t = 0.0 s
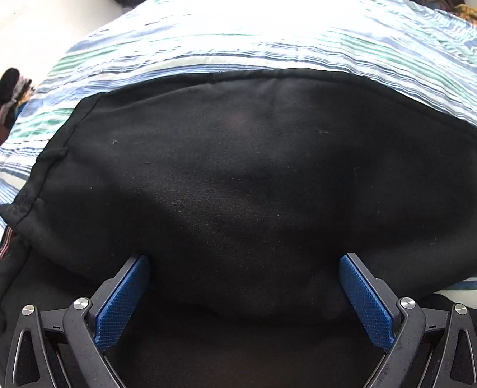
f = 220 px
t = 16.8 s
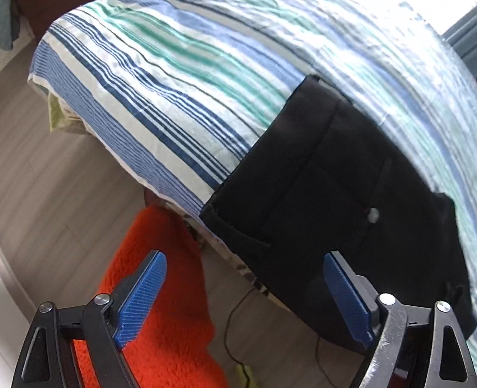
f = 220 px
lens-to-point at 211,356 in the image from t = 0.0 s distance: 8.7cm
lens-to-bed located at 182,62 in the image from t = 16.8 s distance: 19.4cm
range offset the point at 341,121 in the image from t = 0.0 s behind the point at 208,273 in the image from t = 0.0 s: 3.9cm
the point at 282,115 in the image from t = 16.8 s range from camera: 14.9cm
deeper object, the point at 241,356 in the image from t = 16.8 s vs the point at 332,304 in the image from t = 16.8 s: the point at 241,356 in the image from t = 16.8 s
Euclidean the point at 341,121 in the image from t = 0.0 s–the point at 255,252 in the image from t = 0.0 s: 11.4cm
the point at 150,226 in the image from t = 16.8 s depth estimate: 31.0cm
